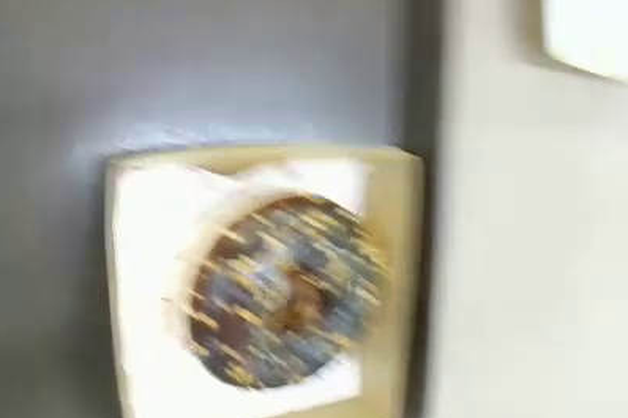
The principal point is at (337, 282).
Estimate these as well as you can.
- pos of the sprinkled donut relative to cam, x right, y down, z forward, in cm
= (-2.2, 0.5, 24.1)
